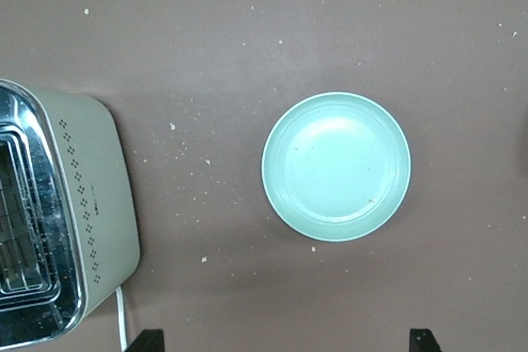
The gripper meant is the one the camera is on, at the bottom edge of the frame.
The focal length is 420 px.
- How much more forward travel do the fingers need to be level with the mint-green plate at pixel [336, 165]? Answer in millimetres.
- About 411 millimetres.
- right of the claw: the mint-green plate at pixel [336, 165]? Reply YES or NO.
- YES
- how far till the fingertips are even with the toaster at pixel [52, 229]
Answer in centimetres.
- Looks like 21 centimetres.
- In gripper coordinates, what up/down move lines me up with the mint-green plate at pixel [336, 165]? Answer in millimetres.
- Move the gripper 48 millimetres up.
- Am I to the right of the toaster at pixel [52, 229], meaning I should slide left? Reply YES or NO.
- YES
